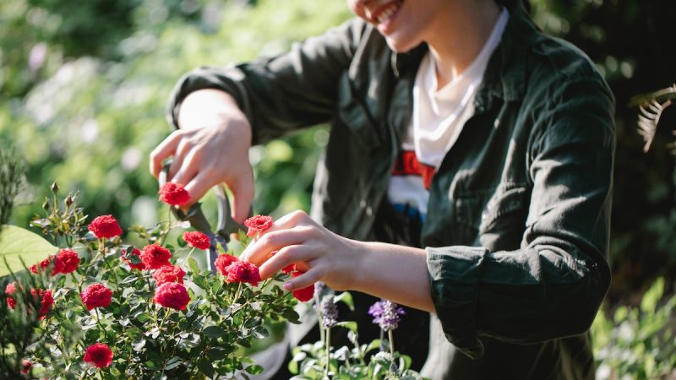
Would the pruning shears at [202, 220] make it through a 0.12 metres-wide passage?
yes
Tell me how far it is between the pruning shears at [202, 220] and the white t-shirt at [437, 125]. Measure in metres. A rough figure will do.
Approximately 0.4 metres.
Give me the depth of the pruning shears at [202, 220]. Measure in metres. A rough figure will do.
Approximately 1.7 metres.
